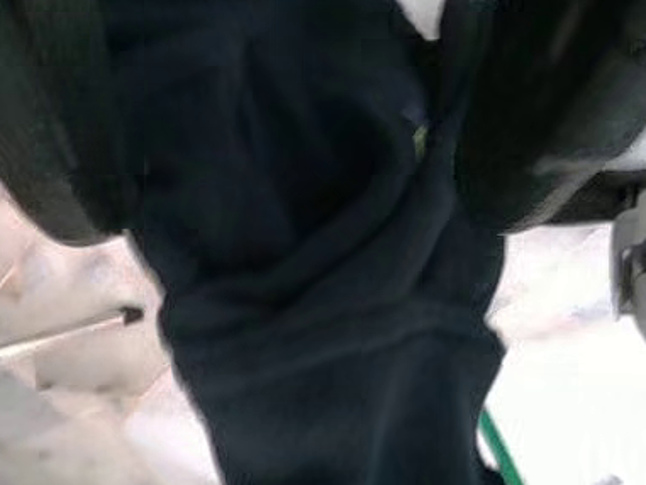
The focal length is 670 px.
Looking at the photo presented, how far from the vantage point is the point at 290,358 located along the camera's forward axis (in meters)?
0.12

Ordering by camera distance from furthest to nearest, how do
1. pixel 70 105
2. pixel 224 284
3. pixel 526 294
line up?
1. pixel 526 294
2. pixel 224 284
3. pixel 70 105

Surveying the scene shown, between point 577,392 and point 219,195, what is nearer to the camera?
point 219,195

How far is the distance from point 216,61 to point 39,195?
2.27 inches

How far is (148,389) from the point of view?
1029 mm

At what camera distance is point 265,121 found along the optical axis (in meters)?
0.13

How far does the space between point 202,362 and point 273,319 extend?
0.01m

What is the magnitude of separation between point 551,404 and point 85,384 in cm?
70.1

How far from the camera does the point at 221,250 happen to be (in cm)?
11.5

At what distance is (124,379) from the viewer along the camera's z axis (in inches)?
40.51

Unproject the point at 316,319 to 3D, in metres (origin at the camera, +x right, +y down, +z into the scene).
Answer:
(-0.001, 0.013, 0.116)

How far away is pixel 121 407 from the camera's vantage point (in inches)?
41.26

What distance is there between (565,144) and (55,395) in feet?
3.68

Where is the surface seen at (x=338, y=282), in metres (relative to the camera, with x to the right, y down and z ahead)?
(0.003, 0.007, 0.119)

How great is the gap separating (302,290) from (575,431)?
36.79 inches

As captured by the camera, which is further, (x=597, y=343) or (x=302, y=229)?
(x=597, y=343)

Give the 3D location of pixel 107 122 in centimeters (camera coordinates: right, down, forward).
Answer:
(-2.5, -1.4, 7.6)

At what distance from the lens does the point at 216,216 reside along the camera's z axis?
0.380ft

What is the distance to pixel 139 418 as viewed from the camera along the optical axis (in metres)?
1.05

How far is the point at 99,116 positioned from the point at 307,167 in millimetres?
58

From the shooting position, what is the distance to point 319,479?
0.419 ft

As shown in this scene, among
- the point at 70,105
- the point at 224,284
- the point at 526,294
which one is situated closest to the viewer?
the point at 70,105

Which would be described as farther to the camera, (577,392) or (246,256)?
(577,392)
